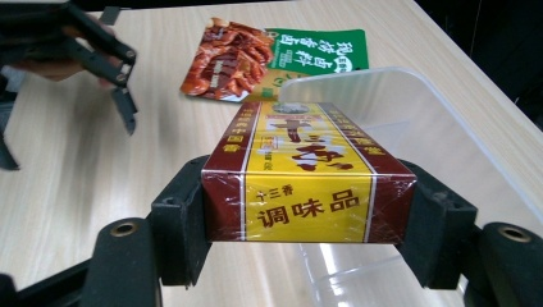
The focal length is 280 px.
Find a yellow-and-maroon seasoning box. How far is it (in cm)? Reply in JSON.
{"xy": [304, 182], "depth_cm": 7.7}
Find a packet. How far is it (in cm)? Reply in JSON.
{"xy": [250, 58], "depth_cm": 36.0}
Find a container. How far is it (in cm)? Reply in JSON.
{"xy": [387, 99], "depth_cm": 26.1}
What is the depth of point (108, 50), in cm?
23.0
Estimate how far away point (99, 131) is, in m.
0.294
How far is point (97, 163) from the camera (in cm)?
27.3
